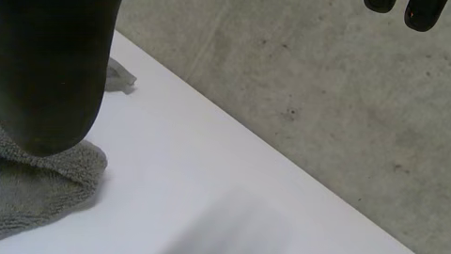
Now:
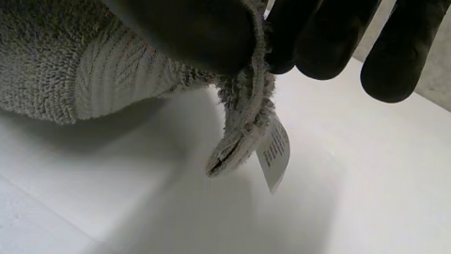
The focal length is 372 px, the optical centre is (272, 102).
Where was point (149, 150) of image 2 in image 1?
out of view
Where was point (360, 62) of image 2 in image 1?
[339, 199]
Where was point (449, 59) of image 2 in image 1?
[423, 208]
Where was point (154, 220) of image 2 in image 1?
out of view
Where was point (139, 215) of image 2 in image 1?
out of view
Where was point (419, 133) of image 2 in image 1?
out of view
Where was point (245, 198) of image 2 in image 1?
out of view
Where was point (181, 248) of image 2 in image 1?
out of view
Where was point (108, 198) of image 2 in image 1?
out of view
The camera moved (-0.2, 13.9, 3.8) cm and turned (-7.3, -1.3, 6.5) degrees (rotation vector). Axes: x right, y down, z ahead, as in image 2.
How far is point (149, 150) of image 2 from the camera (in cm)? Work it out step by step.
Match in image 1: out of view, so can't triangulate
Estimated depth ≈ 21.5 cm
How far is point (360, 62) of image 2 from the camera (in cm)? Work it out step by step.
Match in image 1: (339, 199)
Lens distortion: small
With the camera's turn undone = (339, 199) rotated by (7.3, 1.3, -6.5) degrees = (354, 142)
Shift in y = 142 − 62 = 80 px
Pixels from centre = 142 − 102 = 40 px
Depth = (focal length × move down − pixels from centre × move ahead) ÷ shift = (372 × 13.9 − 40 × 3.8) ÷ 80 = (5170.8 − 152) ÷ 80 = 5018.8 ÷ 80 = 62.7 cm
